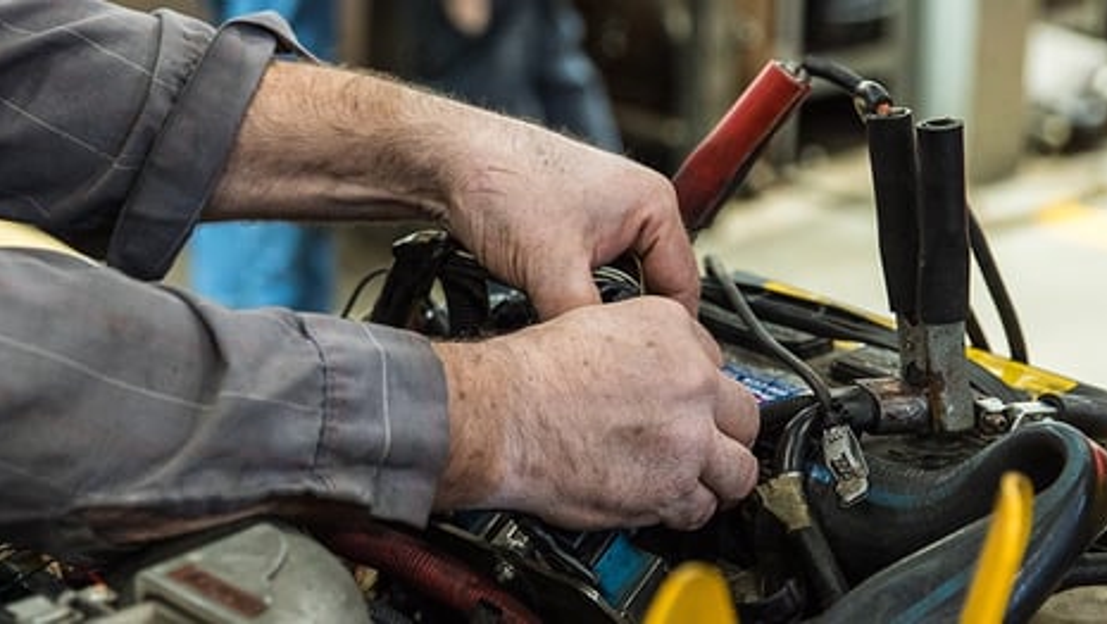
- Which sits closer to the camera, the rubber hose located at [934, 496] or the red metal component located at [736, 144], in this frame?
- It's the rubber hose.
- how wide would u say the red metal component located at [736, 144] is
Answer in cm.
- I'd put it at 2.6 centimeters.
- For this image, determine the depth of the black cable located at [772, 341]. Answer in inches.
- Close to 58.4 inches.
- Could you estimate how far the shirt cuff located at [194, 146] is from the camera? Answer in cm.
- Around 151.8 centimeters.
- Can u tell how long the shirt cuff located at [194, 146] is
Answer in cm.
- That's around 14.5 centimeters.
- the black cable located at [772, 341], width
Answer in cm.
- Roughly 0.6 centimeters.
